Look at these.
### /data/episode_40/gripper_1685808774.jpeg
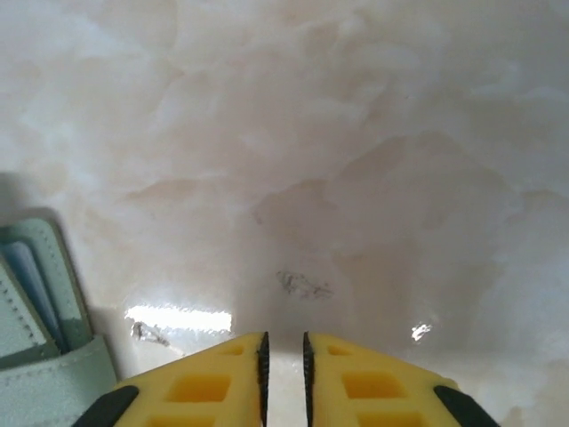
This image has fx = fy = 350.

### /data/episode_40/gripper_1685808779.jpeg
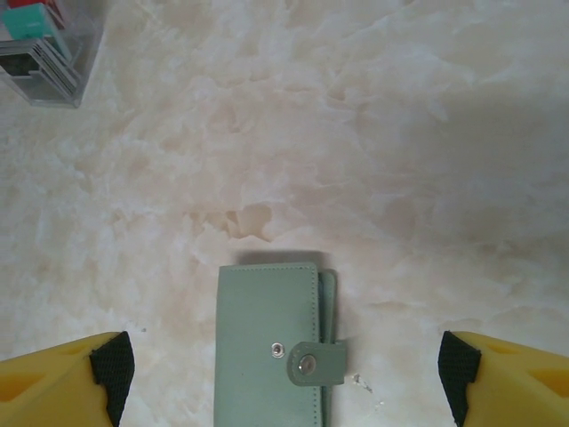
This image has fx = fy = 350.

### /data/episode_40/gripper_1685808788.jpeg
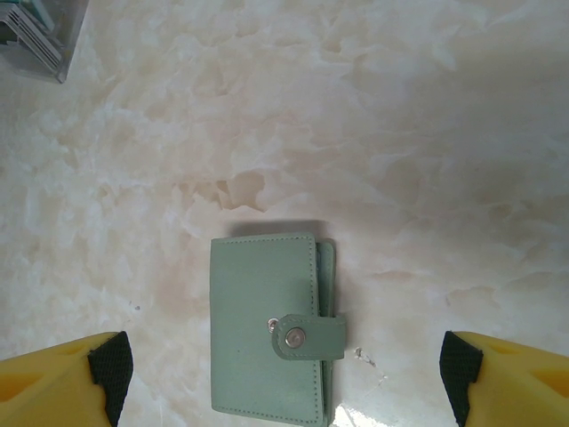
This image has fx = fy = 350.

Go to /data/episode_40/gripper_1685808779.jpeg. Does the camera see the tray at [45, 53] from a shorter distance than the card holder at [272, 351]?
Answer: no
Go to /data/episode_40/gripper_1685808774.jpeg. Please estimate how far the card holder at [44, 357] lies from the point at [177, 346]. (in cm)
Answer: 3.7cm
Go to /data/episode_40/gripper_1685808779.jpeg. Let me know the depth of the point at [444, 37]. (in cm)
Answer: 21.7cm
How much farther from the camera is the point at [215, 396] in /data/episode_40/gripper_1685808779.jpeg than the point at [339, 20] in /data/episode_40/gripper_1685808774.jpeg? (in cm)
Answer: 13.6cm
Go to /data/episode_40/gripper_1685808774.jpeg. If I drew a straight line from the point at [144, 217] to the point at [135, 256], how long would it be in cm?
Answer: 1.3cm
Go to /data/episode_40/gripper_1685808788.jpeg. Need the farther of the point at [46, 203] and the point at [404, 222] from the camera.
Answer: the point at [46, 203]
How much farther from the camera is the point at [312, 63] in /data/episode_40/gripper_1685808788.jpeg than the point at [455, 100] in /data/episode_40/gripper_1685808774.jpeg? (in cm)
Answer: 13.6cm
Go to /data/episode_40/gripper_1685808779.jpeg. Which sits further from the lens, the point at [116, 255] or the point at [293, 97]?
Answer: the point at [116, 255]
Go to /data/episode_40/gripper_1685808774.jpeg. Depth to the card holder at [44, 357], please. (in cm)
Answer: 10.2cm
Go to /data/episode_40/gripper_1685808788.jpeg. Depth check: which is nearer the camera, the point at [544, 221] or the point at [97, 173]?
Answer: the point at [544, 221]
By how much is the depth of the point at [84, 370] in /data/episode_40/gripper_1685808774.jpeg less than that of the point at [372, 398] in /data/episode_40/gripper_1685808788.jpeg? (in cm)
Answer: 8.3cm
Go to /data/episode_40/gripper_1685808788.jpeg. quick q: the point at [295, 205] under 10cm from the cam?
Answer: no
